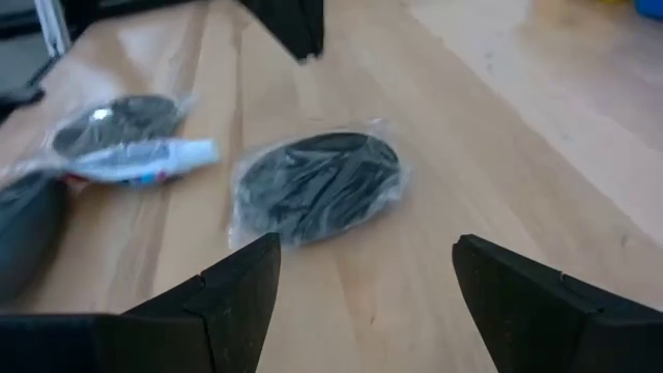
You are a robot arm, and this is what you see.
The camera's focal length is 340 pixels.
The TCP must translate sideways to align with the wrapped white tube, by 128 millimetres to the left.
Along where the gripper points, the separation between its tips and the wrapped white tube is 107 millimetres.
